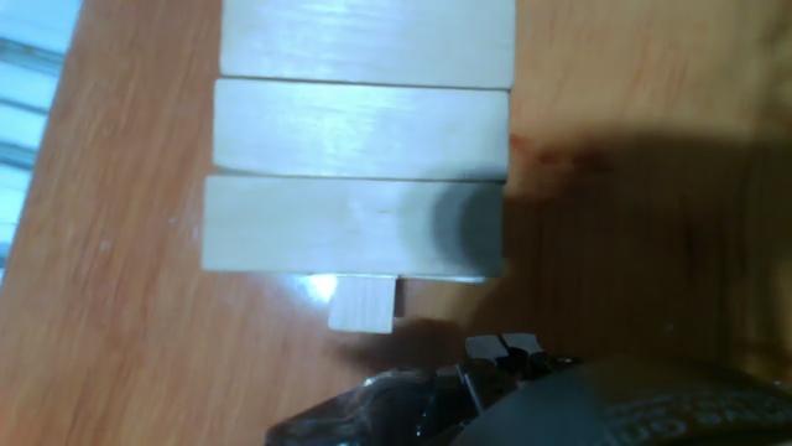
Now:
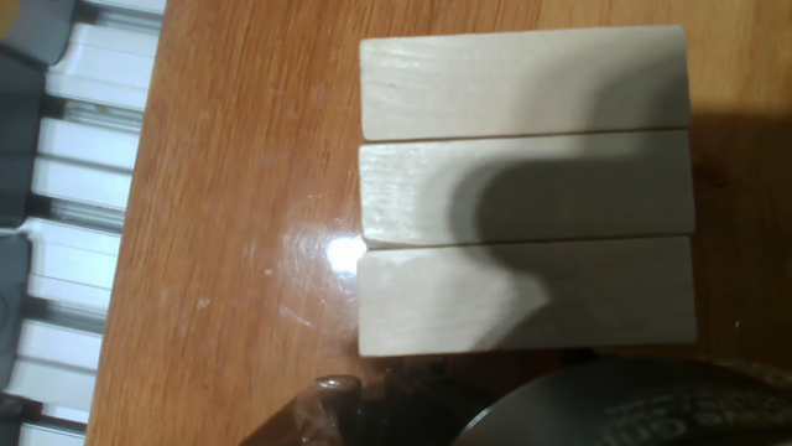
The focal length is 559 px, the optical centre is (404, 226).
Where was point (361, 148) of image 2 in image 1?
[217, 81]
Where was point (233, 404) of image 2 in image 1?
[127, 344]
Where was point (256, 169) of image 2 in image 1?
[169, 120]
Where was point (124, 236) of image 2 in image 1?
[34, 173]
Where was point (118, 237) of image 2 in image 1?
[28, 174]
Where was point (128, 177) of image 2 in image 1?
[43, 117]
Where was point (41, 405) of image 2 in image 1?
out of view
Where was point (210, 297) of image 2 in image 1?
[114, 240]
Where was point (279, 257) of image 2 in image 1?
[183, 206]
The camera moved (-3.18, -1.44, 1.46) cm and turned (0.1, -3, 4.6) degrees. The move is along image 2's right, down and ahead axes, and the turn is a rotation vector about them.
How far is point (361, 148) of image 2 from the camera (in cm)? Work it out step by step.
In image 1: (217, 81)
Lens distortion: small
Without the rotation = (217, 81) rotated by (-0.1, 3, -4.6) degrees = (238, 98)
Disparity in x = 238 - 361 = -123 px
Pixels from centre = 238 - 404 = -166 px
Depth = (focal length * move right - pixels from centre * move ahead) / disparity = (559 * (-3.18) - (-166) * 1.46) / (-123) = (-1777.62 - (-242.36)) / (-123) = -1535.26 / (-123) = 12.5 cm
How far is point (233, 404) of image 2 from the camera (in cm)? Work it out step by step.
In image 1: (127, 344)
Lens distortion: small
Without the rotation = (127, 344) rotated by (-0.1, 3, -4.6) degrees = (172, 362)
Disparity in x = 172 - 233 = -61 px
Pixels from centre = 172 - 404 = -232 px
Depth = (focal length * move right - pixels from centre * move ahead) / disparity = (559 * (-3.18) - (-232) * 1.46) / (-61) = (-1777.62 - (-338.72)) / (-61) = -1438.9 / (-61) = 23.6 cm
